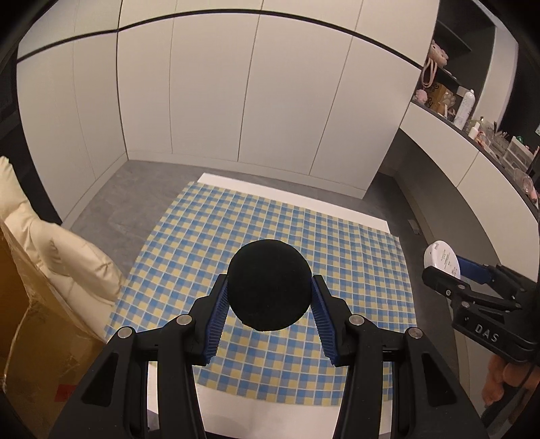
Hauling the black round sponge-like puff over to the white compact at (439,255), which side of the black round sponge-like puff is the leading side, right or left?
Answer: right
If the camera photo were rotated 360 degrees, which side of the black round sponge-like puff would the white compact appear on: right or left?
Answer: right
